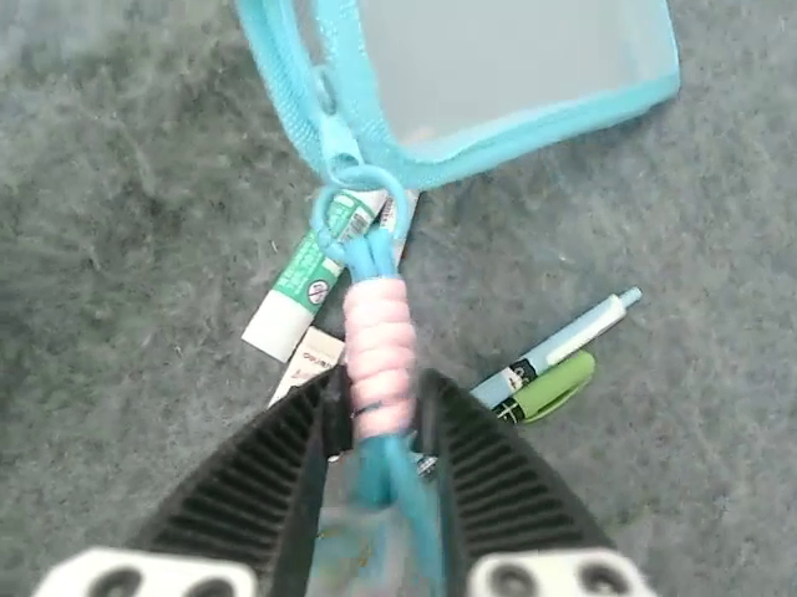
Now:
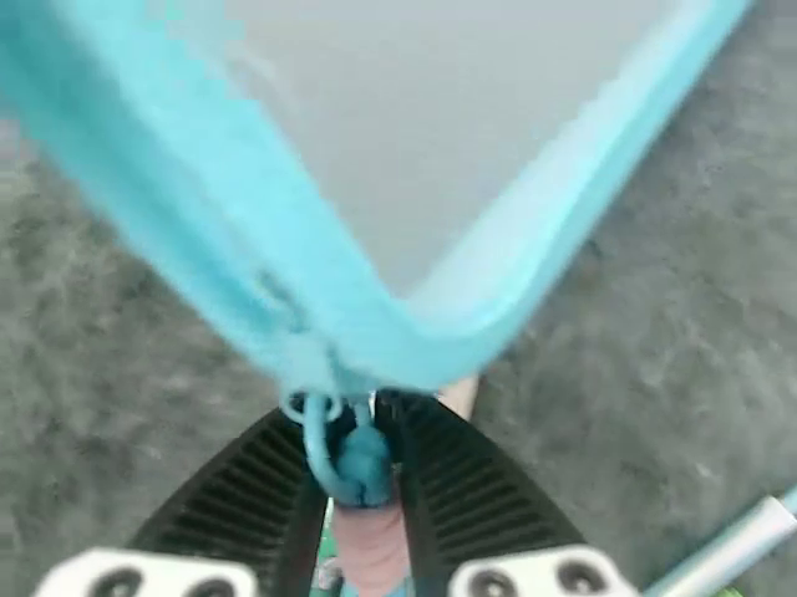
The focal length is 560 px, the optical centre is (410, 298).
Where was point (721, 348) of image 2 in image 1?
[579, 193]
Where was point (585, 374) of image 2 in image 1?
[490, 199]
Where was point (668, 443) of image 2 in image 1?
[541, 250]
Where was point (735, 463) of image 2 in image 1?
[585, 268]
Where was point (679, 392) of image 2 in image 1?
[550, 218]
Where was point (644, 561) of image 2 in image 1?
[522, 325]
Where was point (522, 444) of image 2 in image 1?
[446, 240]
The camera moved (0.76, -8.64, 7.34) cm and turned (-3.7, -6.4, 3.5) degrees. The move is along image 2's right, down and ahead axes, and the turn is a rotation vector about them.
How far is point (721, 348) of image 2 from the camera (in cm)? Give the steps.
In image 1: (579, 193)
Lens distortion: small
Corrected for the turn = (579, 193) rotated by (3.7, 6.4, -3.5) degrees = (645, 137)
Shift in y = 137 - 348 = -211 px
Pixels from centre = 137 - 298 = -161 px
Depth = (focal length * move down - pixels from centre * move ahead) / shift = (560 * (-8.64) - (-161) * 7.34) / (-211) = (-4838.4 - (-1181.74)) / (-211) = -3656.66 / (-211) = 17.3 cm
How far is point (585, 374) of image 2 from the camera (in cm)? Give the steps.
In image 1: (490, 199)
Lens distortion: small
Corrected for the turn = (490, 199) rotated by (3.7, 6.4, -3.5) degrees = (549, 152)
Shift in y = 152 - 374 = -222 px
Pixels from centre = 152 - 298 = -146 px
Depth = (focal length * move down - pixels from centre * move ahead) / shift = (560 * (-8.64) - (-146) * 7.34) / (-222) = (-4838.4 - (-1071.64)) / (-222) = -3766.76 / (-222) = 17.0 cm
